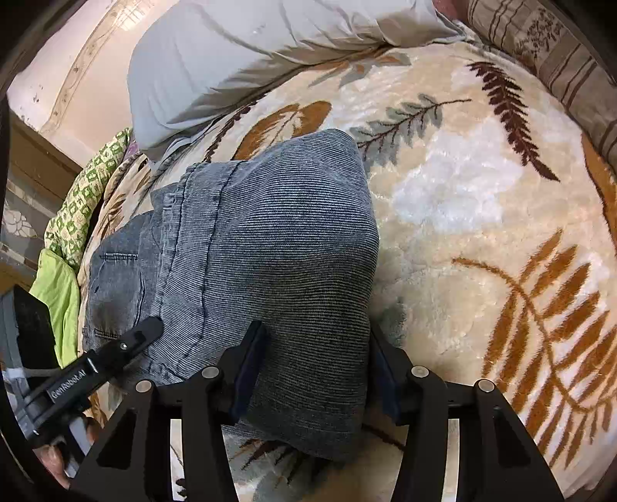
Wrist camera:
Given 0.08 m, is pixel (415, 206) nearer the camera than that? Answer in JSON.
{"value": false}

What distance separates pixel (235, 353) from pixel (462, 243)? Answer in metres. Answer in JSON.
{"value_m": 0.131}

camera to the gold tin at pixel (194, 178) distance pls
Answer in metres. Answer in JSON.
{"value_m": null}

